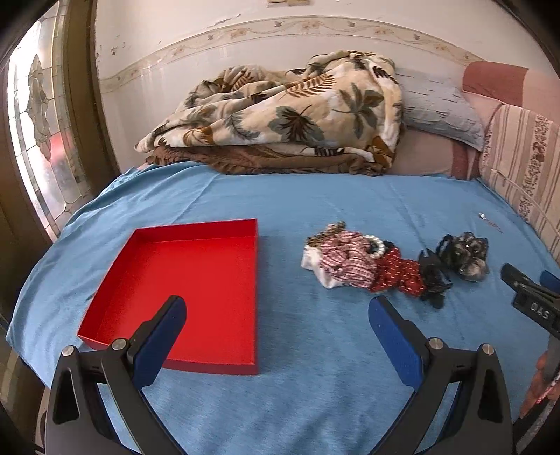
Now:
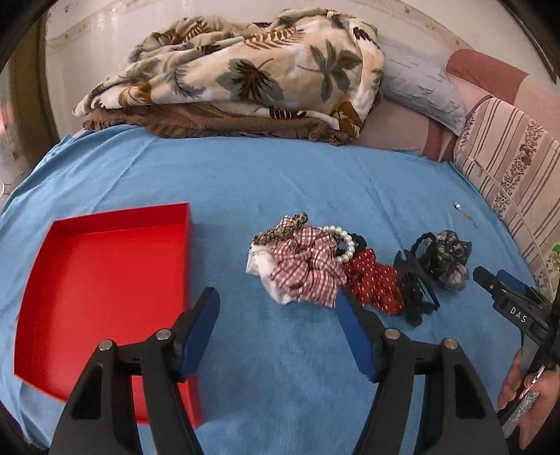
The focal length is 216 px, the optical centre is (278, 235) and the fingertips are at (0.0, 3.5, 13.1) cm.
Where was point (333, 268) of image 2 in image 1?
[365, 257]
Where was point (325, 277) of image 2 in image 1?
[359, 261]
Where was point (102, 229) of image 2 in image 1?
[180, 238]
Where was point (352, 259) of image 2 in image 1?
[382, 256]
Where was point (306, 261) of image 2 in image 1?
[345, 252]
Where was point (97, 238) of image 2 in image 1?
[175, 245]
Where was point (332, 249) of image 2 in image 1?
[365, 245]
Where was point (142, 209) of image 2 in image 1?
[218, 222]
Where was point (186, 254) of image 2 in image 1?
[256, 254]
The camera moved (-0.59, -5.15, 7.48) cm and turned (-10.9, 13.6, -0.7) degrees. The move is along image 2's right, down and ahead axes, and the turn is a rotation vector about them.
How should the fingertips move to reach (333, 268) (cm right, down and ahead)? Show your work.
Match in image 1: (365, 257)
Lens distortion: small
Corrected for the turn = (365, 257) rotated by (10.9, -13.6, 0.7) degrees = (309, 216)
Shift in y = 216 − 268 = -52 px
Pixels from centre = 216 − 235 = -19 px
Depth = (focal length × move down − pixels from centre × move ahead) ÷ shift = (216 × (-5.15) − (-19) × 7.48) ÷ (-52) = (-1112.4 − (-142.12)) ÷ (-52) = -970.28 ÷ (-52) = 18.7 cm
Right of the camera ≈ 4.9 cm
Down from the camera ≈ 3.0 cm
Offset = (right, down, depth) − fingertips = (4.9, 3.0, 18.7) − (0.0, 3.5, 13.1) = (4.9, -0.5, 5.6) cm
Would the fingertips close on that exact spot? no
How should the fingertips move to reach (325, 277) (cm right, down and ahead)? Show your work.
Match in image 1: (359, 261)
Lens distortion: small
Corrected for the turn = (359, 261) rotated by (10.9, -13.6, 0.7) degrees = (304, 220)
Shift in y = 220 − 277 = -57 px
Pixels from centre = 220 − 235 = -15 px
Depth = (focal length × move down − pixels from centre × move ahead) ÷ shift = (216 × (-5.15) − (-15) × 7.48) ÷ (-57) = (-1112.4 − (-112.2)) ÷ (-57) = -1000.2 ÷ (-57) = 17.5 cm
Right of the camera ≈ 3.9 cm
Down from the camera ≈ 3.6 cm
Offset = (right, down, depth) − fingertips = (3.9, 3.6, 17.5) − (0.0, 3.5, 13.1) = (3.9, 0.1, 4.4) cm
Would the fingertips close on that exact spot? no
